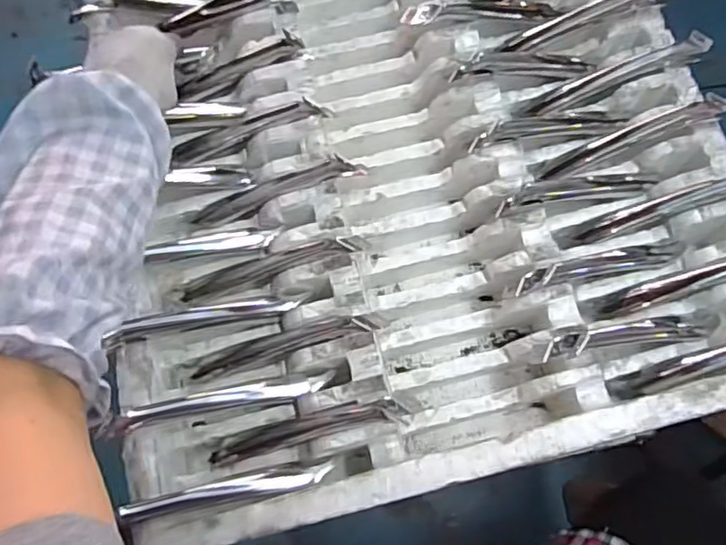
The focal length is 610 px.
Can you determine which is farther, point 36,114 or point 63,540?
point 36,114

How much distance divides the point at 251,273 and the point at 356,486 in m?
0.21

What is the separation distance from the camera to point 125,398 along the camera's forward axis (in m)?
0.48

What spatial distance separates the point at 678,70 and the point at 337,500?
477 mm

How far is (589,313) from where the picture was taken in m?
0.52

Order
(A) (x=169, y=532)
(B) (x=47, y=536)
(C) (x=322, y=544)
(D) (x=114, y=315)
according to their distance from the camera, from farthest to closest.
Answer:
(C) (x=322, y=544), (A) (x=169, y=532), (D) (x=114, y=315), (B) (x=47, y=536)

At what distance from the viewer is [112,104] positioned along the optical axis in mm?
457

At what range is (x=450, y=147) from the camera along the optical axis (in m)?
0.56

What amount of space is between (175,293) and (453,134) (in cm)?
29.0

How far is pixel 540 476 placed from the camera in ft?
3.99

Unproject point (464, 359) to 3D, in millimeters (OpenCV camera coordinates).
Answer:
(86, 73, 506)

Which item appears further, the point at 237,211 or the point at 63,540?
the point at 237,211

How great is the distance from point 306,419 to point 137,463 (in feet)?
0.42

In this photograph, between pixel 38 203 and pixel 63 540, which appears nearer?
pixel 63 540

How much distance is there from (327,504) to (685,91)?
474 mm

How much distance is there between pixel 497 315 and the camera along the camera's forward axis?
508mm

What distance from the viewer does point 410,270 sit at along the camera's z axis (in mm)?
544

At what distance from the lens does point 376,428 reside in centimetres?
46.6

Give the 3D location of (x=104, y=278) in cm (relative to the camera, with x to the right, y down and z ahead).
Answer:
(-16.6, 0.3, 40.5)

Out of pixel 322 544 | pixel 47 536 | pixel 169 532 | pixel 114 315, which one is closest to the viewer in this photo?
pixel 47 536

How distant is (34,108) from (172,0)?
0.26 metres

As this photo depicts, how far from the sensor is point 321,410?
18.83 inches

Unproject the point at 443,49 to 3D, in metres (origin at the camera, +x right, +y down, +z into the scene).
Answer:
(0.078, -0.216, 0.582)
